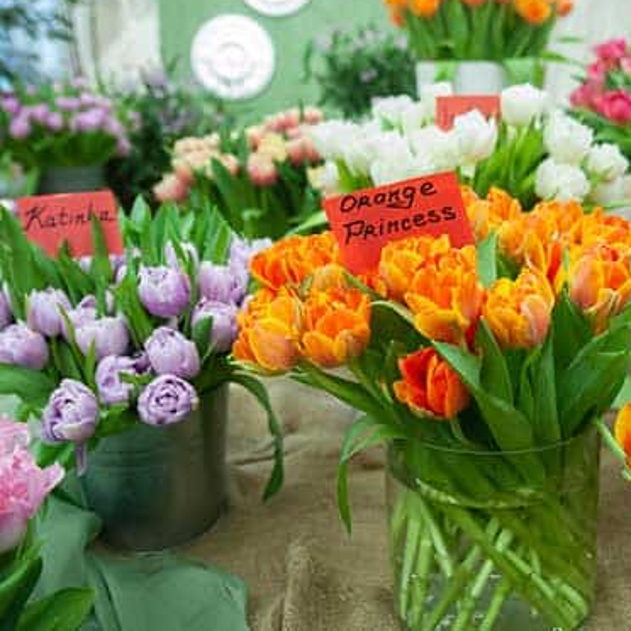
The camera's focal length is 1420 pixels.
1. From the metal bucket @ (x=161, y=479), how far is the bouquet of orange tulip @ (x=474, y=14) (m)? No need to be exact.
around 1.1 m
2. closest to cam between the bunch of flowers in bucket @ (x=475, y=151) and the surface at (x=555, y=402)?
the surface at (x=555, y=402)
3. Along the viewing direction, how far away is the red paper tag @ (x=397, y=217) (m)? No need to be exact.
around 1.4 m
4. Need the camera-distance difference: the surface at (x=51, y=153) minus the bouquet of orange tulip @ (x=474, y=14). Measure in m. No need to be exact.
around 0.6 m
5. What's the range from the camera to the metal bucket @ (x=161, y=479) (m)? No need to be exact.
around 1.6 m
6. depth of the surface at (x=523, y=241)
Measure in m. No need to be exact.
around 1.3 m
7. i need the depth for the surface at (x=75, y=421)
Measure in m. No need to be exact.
around 1.4 m
